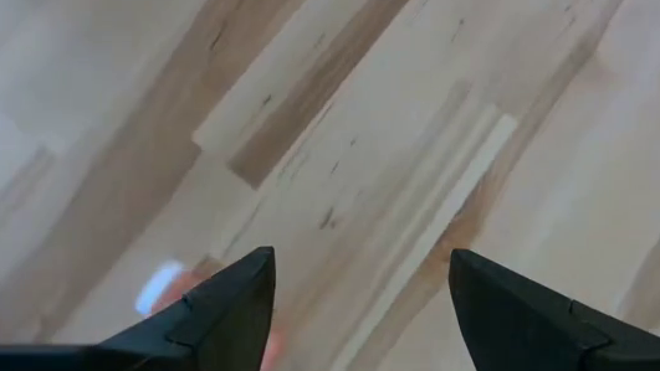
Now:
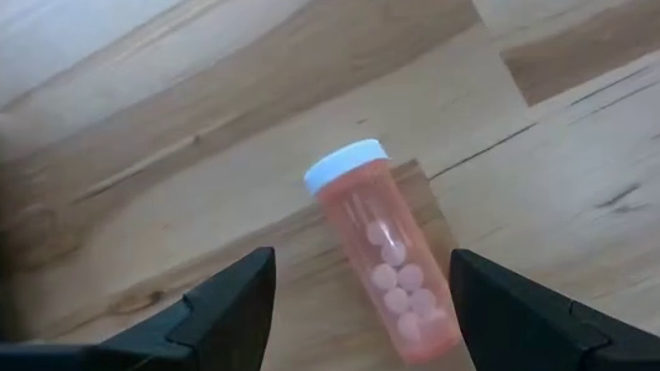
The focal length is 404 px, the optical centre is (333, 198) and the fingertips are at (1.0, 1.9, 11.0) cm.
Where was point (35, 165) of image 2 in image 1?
out of view
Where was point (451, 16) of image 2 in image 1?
[181, 156]
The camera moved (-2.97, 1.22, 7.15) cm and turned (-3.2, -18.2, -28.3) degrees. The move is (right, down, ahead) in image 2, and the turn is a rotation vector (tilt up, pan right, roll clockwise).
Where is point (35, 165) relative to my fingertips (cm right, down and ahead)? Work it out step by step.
Match in image 1: out of view, so can't triangulate
Depth ≈ 16.3 cm
Right of the camera ≈ -12.2 cm
Down from the camera ≈ -1.3 cm
Offset = (right, down, depth) - fingertips = (-12.2, -1.3, 16.3) - (1.0, 1.9, 11.0) = (-13.2, -3.2, 5.3) cm
Between the fingers? no
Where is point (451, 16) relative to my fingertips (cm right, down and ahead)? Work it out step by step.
Match in image 1: (181, 156)
Lens distortion: small
Corrected for the turn = (181, 156) rotated by (3.2, 18.2, 28.3) degrees = (351, 103)
Parallax in x = 351 - 451 = -100 px
Pixels from centre = 351 - 333 = 18 px
Depth = (focal length × move right - pixels from centre × move ahead) / parallax = (404 × (-2.97) - 18 × 7.15) / (-100) = (-1199.88 - 128.7) / (-100) = -1328.58 / (-100) = 13.3 cm
Right of the camera = (x - centre x) × depth / focal length = (451 - 333) × 13.3 / 404 = 3.9 cm
Down from the camera = (y - centre y) × depth / focal length = (16 - 198) × 13.3 / 404 = -6.0 cm
Offset = (right, down, depth) - fingertips = (3.9, -6.0, 13.3) - (1.0, 1.9, 11.0) = (2.9, -7.9, 2.3) cm
Between the fingers? no
